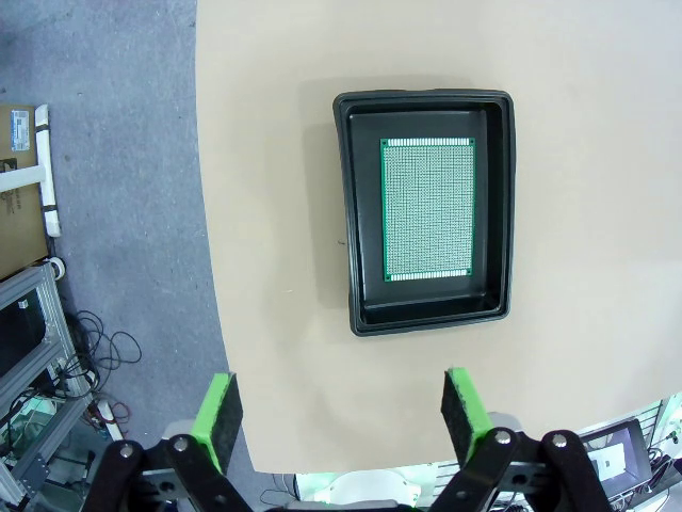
* **camera depth of point (633, 96):** 28 cm
* **nearer to lens (point (355, 43) / point (360, 392)):** Point (355, 43)
* **point (324, 424) range from camera:** 38 cm
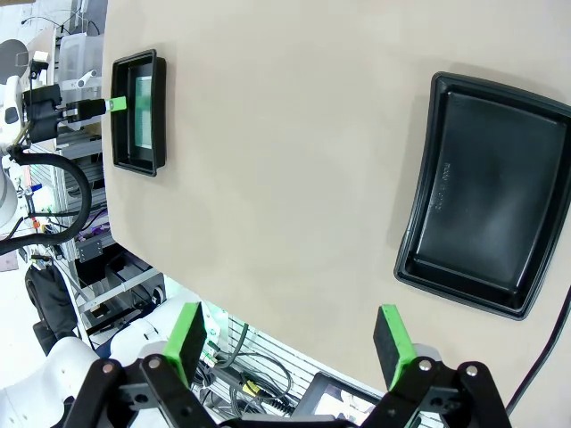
* **camera depth of point (164, 204):** 51 cm
* **nearer to lens (point (170, 125) / point (456, 248)):** Point (456, 248)
* **point (458, 19) range from camera:** 21 cm
